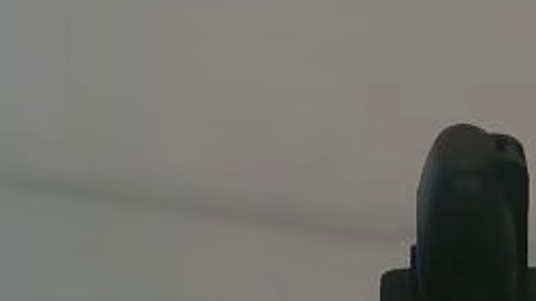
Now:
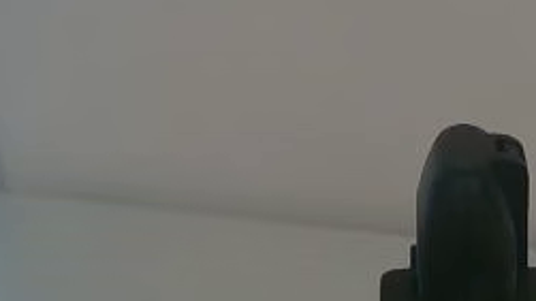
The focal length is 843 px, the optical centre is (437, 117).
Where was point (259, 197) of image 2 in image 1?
[204, 194]
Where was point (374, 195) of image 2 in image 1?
[319, 196]
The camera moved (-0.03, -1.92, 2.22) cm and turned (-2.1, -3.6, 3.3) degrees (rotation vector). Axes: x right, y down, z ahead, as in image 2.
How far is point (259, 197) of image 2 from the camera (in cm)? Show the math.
In image 1: (204, 194)
Lens distortion: small
Corrected for the turn = (204, 194) rotated by (2.1, 3.6, -3.3) degrees = (264, 174)
Parallax in y = 174 - 197 = -23 px
Pixels from centre = 174 - 117 = 57 px
Depth = (focal length * move down - pixels from centre * move ahead) / parallax = (843 * (-1.92) - 57 * 2.22) / (-23) = (-1618.56 - 126.54) / (-23) = -1745.1 / (-23) = 75.9 cm
